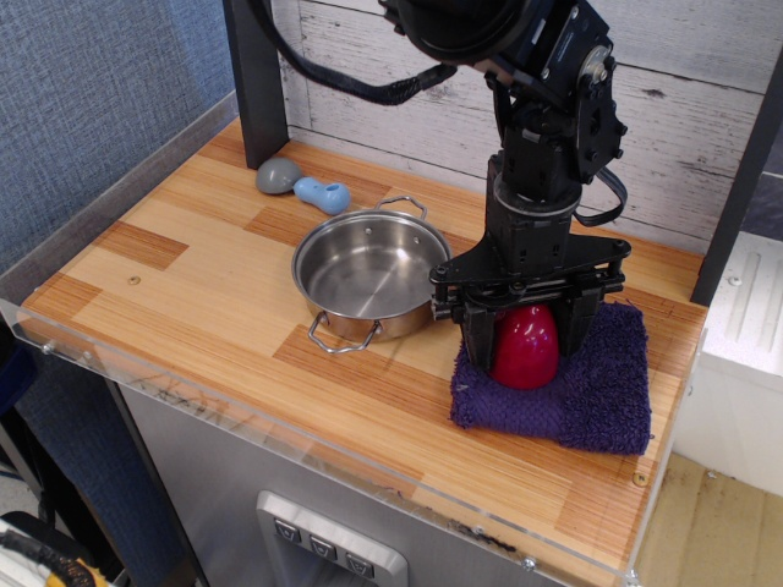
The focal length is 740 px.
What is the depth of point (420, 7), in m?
0.23
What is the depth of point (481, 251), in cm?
37.9
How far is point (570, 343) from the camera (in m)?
0.40
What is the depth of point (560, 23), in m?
0.26
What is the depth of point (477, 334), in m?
0.38
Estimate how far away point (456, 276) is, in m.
0.37
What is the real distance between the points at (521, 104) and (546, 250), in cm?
6.9
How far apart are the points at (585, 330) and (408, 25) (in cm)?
21.3
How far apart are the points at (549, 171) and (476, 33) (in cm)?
10.2
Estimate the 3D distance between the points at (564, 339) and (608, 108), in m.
0.14
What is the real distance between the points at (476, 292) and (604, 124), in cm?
10.5
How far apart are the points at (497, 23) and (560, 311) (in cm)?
21.0
